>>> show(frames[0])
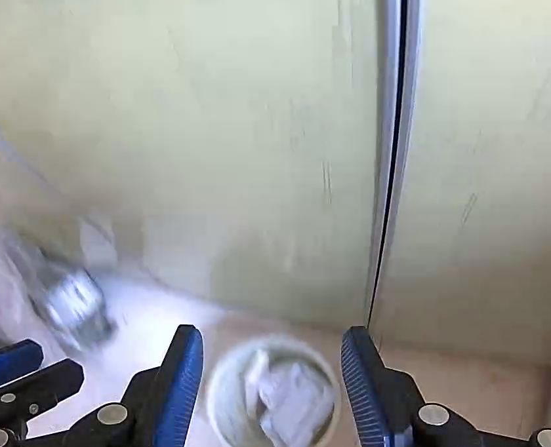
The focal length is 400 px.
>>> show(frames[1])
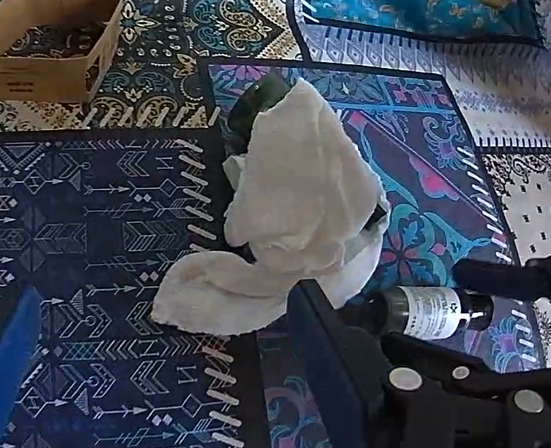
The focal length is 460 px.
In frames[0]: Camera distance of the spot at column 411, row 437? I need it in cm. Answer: The estimated depth of the spot at column 411, row 437 from the camera is 7.3 centimeters.
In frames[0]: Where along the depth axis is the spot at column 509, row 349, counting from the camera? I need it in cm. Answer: The scene depth at the spot at column 509, row 349 is 47.4 centimeters.
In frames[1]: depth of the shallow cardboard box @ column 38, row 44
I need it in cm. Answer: The distance between the lens and the shallow cardboard box @ column 38, row 44 is 23.0 centimeters.
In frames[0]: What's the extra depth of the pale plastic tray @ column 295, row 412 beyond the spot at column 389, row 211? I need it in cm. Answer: Relative to the spot at column 389, row 211, the pale plastic tray @ column 295, row 412 is further back by 27.9 centimeters.
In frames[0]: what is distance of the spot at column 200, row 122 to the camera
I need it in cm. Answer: The distance between the lens and the spot at column 200, row 122 is 19.1 centimeters.
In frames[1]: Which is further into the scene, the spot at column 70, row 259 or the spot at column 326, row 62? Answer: For the spot at column 70, row 259 versus the spot at column 326, row 62, the deeper object is the spot at column 326, row 62.
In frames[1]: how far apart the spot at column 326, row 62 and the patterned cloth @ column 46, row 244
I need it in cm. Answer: The real-world distance between the spot at column 326, row 62 and the patterned cloth @ column 46, row 244 is approximately 21.6 centimeters.
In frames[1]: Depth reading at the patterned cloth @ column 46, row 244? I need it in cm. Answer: The patterned cloth @ column 46, row 244 appears at a camera distance of 18.9 centimeters.
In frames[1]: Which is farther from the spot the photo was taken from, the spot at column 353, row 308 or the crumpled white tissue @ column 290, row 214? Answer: From the camera's viewpoint, the farther of the spot at column 353, row 308 and the crumpled white tissue @ column 290, row 214 is the spot at column 353, row 308.
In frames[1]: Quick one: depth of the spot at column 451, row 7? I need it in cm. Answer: Looking through the camera, the spot at column 451, row 7 is about 31.0 centimeters away.
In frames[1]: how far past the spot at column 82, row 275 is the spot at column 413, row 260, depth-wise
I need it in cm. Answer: The depth gap between the spot at column 82, row 275 and the farther spot at column 413, row 260 is 6.4 centimeters.
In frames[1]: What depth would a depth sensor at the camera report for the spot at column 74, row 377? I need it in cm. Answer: Seen from the camera, the spot at column 74, row 377 lies at a depth of 17.1 centimeters.
